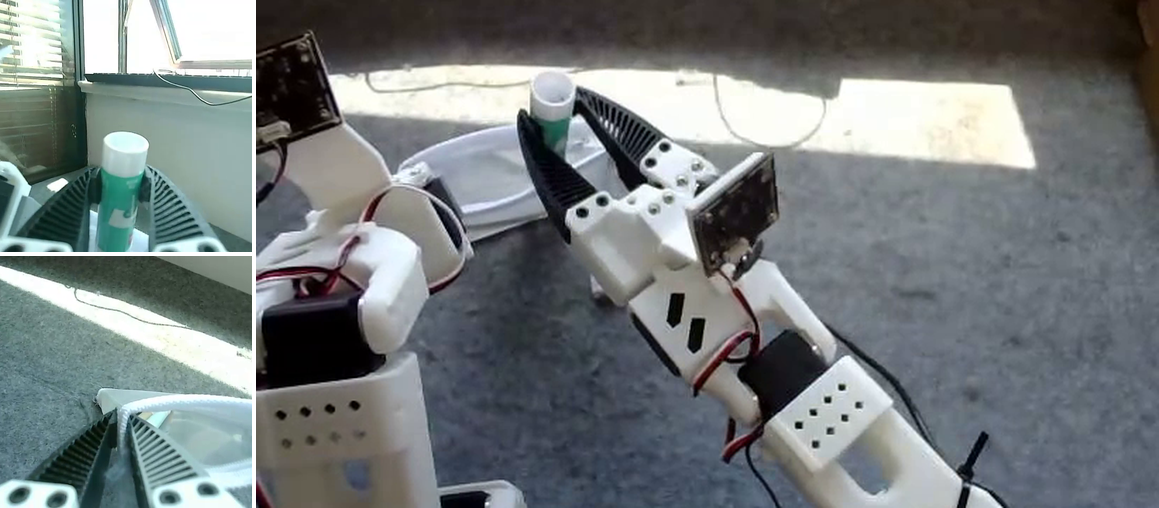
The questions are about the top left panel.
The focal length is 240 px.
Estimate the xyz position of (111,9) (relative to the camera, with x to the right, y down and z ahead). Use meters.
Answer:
(-0.048, -0.392, 0.804)

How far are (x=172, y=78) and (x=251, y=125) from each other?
16.3cm

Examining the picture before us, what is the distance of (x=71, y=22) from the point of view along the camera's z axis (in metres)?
0.724

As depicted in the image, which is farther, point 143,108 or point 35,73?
point 35,73

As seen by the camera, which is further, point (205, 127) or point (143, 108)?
point (143, 108)

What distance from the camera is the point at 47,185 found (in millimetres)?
635

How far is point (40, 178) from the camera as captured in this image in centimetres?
70.8

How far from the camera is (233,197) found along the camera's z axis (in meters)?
0.442

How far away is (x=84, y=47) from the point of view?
73.9 cm

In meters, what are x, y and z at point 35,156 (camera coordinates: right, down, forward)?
(-0.266, 0.091, 0.707)

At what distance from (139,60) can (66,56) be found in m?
0.310

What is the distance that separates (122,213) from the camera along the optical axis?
115mm

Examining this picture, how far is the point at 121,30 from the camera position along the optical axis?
84.0cm

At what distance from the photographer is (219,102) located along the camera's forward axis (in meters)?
0.389

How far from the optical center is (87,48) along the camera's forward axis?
75.8 centimetres

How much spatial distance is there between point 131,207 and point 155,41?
3.142ft

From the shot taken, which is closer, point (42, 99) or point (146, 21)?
point (42, 99)

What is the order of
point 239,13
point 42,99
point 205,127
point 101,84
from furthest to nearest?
point 239,13
point 42,99
point 101,84
point 205,127

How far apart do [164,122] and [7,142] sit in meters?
0.427

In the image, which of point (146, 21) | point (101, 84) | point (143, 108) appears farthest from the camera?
point (146, 21)

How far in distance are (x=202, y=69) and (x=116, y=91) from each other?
0.492 meters

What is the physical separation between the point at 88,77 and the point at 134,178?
0.573m

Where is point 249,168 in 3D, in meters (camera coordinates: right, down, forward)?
(0.218, 0.074, 0.412)
